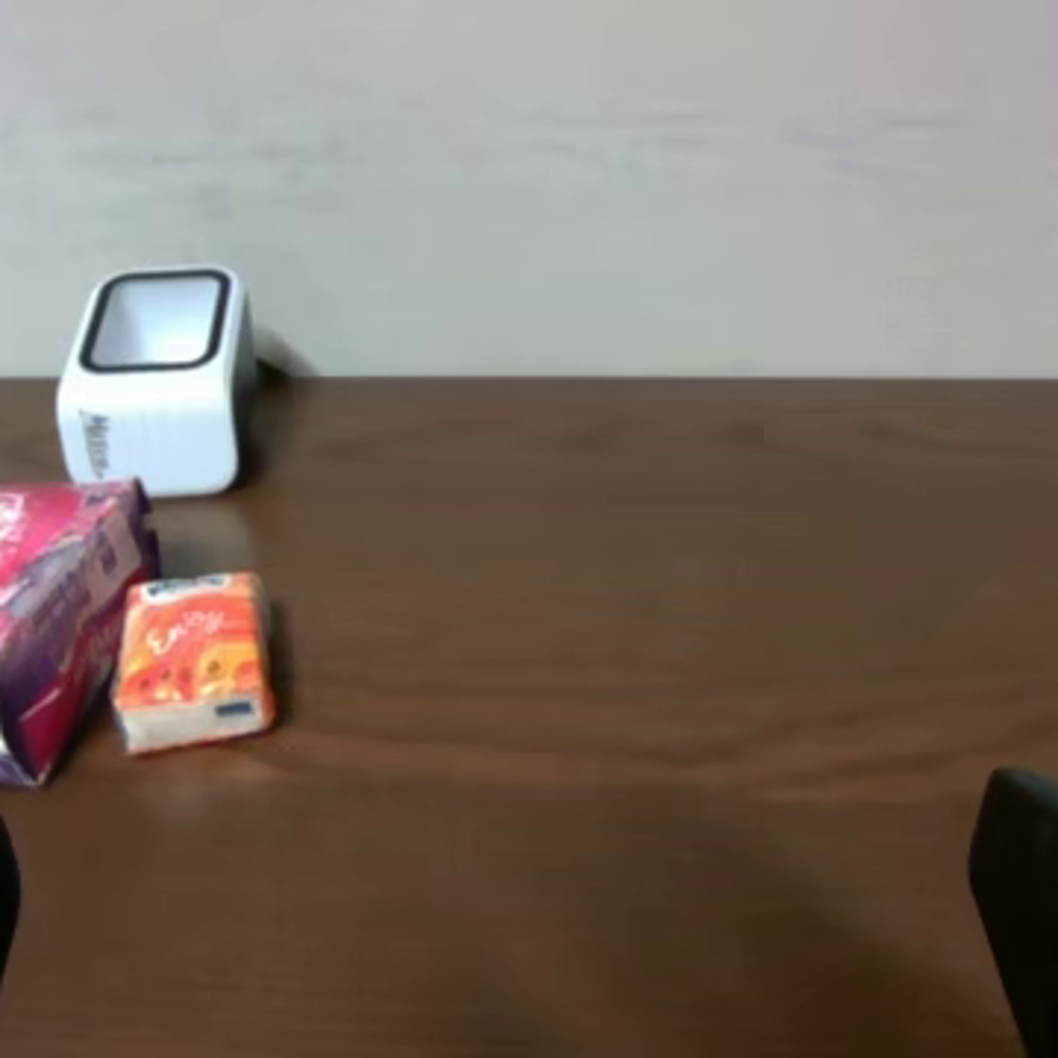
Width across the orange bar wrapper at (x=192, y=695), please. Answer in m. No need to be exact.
~0.05 metres
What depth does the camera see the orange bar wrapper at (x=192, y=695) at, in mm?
~322 millimetres
